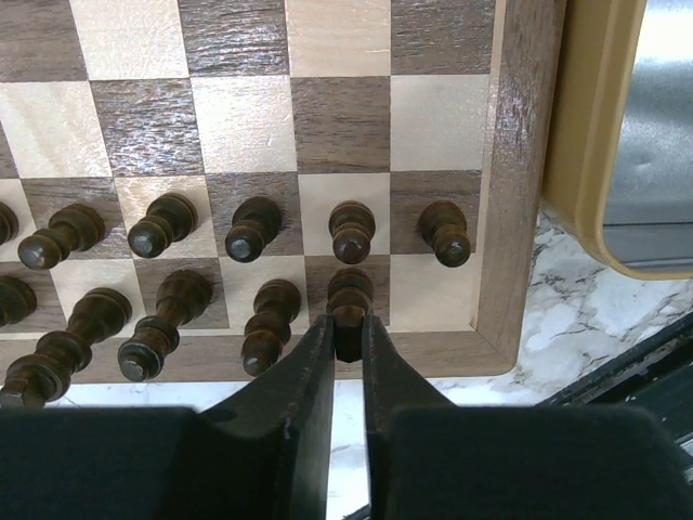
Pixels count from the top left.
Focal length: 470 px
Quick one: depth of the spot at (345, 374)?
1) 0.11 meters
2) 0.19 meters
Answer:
2)
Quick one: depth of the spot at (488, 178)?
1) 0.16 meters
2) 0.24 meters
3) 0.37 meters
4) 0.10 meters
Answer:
1)
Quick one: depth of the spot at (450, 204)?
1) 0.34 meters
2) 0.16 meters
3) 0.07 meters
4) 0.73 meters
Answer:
2)
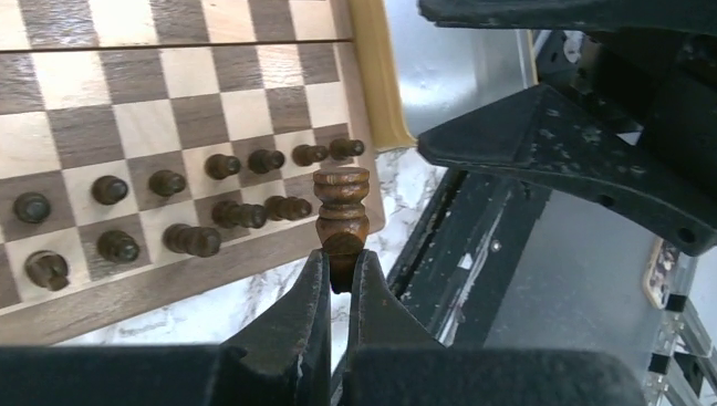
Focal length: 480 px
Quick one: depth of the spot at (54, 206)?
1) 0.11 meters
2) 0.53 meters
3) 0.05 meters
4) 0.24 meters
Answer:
4)
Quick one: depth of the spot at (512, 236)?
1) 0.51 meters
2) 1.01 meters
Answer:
1)
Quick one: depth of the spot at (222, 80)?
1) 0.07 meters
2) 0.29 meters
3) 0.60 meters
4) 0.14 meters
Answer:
2)
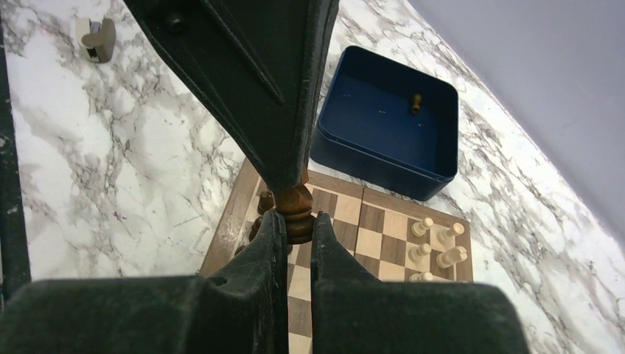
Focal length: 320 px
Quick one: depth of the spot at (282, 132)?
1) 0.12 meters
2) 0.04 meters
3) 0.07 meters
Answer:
1)
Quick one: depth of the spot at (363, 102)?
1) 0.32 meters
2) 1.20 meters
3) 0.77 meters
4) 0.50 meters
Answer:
4)
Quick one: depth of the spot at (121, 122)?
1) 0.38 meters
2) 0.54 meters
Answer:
1)
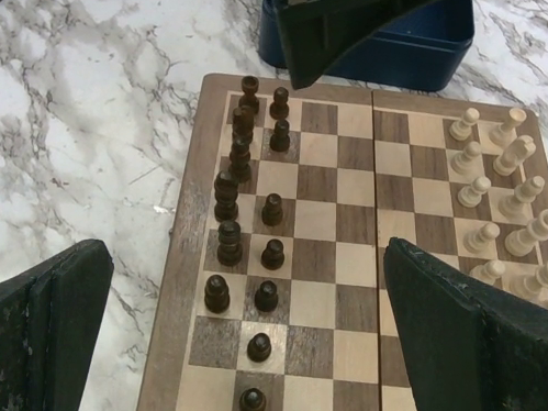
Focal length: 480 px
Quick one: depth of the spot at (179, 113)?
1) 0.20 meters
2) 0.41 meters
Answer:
2)
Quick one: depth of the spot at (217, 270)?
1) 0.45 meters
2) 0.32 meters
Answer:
2)
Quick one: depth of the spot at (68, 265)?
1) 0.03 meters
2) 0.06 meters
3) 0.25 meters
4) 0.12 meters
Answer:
4)
